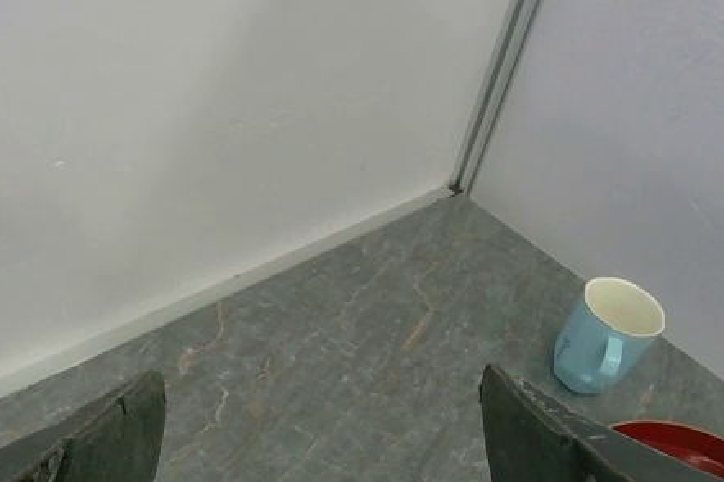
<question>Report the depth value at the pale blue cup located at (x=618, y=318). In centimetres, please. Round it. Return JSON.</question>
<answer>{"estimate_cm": 66}</answer>
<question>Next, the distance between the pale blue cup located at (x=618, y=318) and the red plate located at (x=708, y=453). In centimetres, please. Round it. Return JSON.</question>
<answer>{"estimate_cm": 16}</answer>
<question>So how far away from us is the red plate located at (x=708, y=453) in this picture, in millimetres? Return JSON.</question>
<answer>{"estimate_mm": 647}</answer>
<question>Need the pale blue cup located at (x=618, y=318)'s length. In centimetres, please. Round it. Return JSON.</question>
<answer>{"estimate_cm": 12}</answer>
